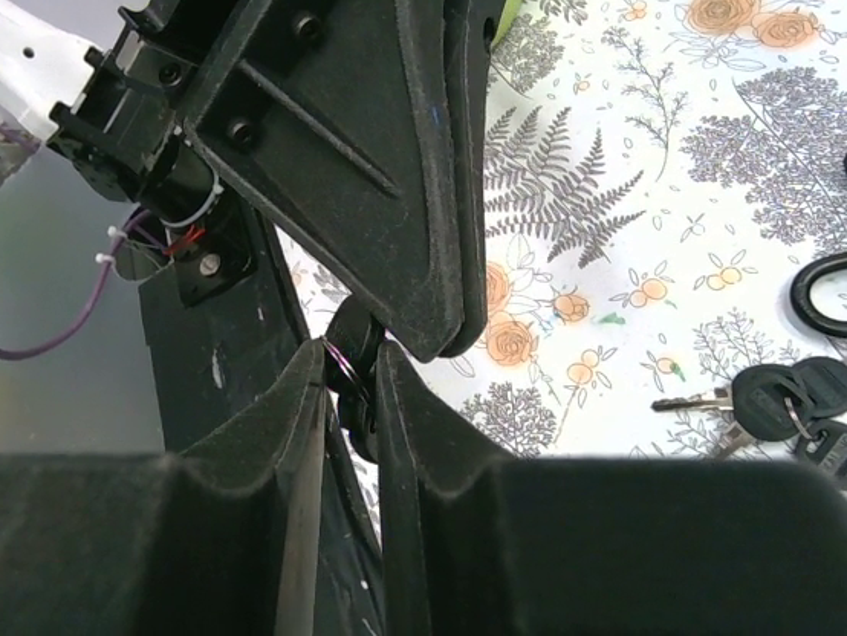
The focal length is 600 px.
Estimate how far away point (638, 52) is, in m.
0.39
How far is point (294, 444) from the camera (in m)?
0.08
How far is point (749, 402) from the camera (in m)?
0.27
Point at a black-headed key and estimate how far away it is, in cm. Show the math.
Pixel: (814, 375)
Edges: (820, 356), (820, 418)
Size in pixels = 418 − 356 = 62 px
Physical size ≈ 2.8 cm
Depth = focal length × physical size / size in pixels = 600 × 2.8 / 62 = 27.1 cm
